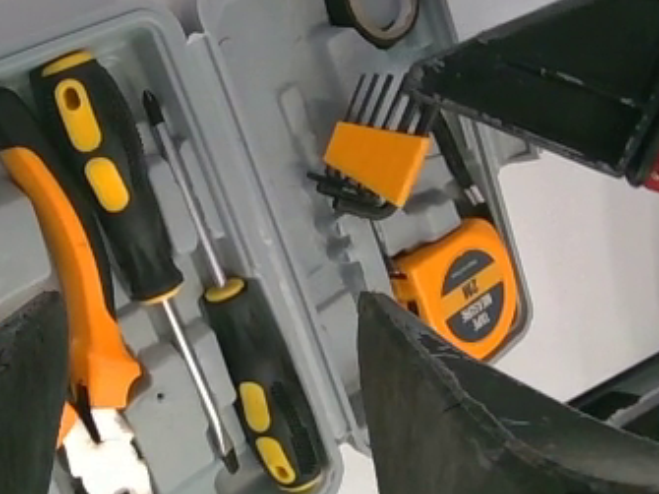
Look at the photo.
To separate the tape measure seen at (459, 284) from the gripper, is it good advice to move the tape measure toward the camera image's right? yes
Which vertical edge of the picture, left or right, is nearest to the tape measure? right
